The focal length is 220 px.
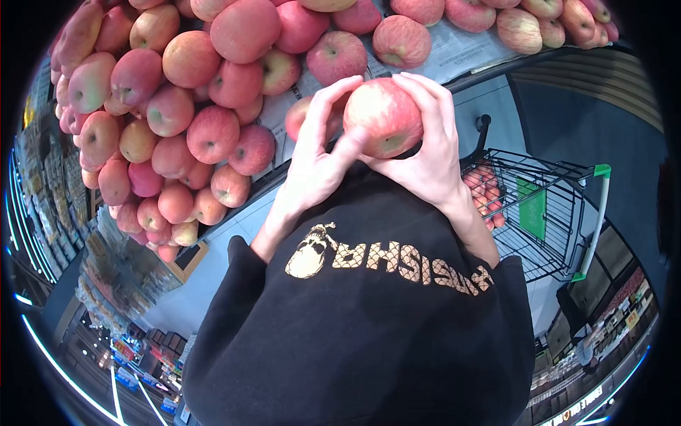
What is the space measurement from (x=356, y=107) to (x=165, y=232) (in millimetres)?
482

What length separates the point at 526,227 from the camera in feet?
2.29

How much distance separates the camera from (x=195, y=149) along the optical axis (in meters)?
0.23

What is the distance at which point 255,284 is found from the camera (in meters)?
0.23

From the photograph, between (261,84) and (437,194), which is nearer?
(437,194)

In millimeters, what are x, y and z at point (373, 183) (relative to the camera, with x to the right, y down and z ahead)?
(41, -38, 281)

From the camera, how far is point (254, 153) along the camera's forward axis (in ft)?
0.98

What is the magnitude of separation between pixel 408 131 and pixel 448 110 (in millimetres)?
45

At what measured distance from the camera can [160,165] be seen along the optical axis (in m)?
0.24

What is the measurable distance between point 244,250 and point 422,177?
24.0 cm

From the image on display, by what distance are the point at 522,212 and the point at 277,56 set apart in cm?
99.2

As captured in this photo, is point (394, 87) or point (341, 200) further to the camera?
point (341, 200)

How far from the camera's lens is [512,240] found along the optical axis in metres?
0.81

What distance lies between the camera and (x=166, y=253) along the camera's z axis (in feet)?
1.54

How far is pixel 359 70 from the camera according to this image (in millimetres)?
230

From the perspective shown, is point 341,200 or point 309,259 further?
point 341,200

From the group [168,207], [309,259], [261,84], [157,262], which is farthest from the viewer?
[157,262]

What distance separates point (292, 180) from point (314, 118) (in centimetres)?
6.7

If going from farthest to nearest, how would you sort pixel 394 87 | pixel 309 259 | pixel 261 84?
pixel 261 84, pixel 309 259, pixel 394 87

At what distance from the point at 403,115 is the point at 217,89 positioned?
218 mm

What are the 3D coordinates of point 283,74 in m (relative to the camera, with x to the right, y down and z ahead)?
(-0.078, -0.182, 0.239)

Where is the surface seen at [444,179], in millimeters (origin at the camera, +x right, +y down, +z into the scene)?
(102, -33, 198)

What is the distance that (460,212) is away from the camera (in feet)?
0.74
